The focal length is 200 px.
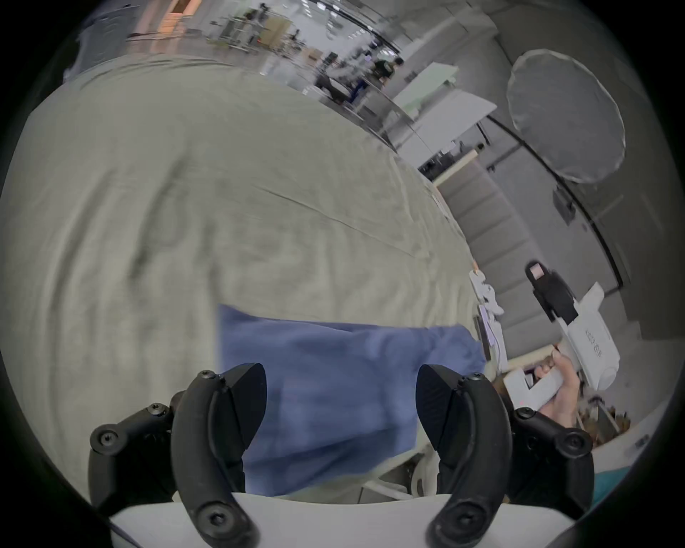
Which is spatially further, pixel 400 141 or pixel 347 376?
pixel 400 141

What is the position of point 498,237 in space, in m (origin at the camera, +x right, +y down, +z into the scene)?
(0.796, -0.193, 0.832)

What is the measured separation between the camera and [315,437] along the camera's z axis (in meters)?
0.150

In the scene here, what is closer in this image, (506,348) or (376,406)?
(376,406)

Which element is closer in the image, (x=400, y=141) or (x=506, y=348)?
(x=506, y=348)

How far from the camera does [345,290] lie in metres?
0.276

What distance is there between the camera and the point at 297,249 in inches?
10.05

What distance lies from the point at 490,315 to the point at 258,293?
2.949 ft

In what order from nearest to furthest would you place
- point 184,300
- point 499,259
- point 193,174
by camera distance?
1. point 184,300
2. point 193,174
3. point 499,259

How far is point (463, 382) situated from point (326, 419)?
151 mm

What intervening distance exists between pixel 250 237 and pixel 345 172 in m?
0.334

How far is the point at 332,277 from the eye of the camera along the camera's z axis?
27.1 centimetres

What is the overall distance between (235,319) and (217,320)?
0.68 inches

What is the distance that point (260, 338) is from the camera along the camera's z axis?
17.2 centimetres

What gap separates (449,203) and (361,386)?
1233 millimetres

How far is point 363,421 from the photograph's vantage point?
0.185 m

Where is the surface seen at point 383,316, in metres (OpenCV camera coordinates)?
(0.062, 0.064, 0.301)

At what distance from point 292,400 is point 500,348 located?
0.907 meters

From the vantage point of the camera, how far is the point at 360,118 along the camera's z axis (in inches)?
123.03

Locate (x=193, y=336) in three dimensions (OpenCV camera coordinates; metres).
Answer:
(-0.124, 0.051, 0.135)

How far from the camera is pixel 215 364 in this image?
0.137m

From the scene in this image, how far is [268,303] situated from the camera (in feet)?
0.651

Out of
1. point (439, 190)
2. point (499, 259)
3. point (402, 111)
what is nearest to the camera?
point (499, 259)
